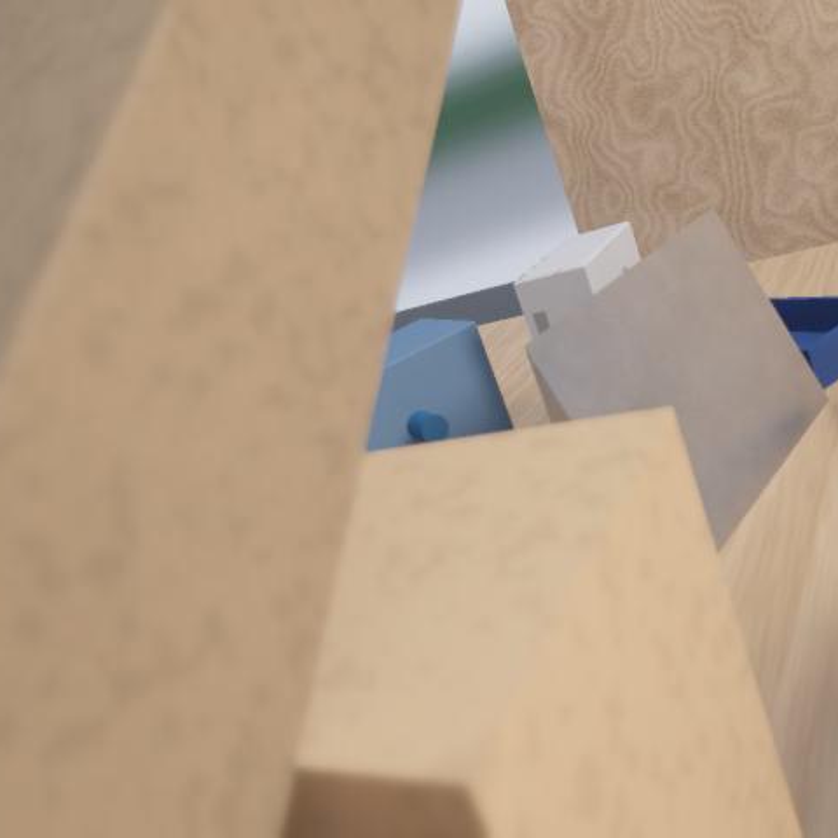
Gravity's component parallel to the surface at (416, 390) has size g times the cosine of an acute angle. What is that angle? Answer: 0°.
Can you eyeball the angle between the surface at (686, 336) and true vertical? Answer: 17°.
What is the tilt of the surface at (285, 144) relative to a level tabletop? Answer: 90°.
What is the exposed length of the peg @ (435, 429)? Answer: 1.1 centimeters.
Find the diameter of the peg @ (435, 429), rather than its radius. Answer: 0.9 centimeters.
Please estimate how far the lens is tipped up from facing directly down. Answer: 73°.
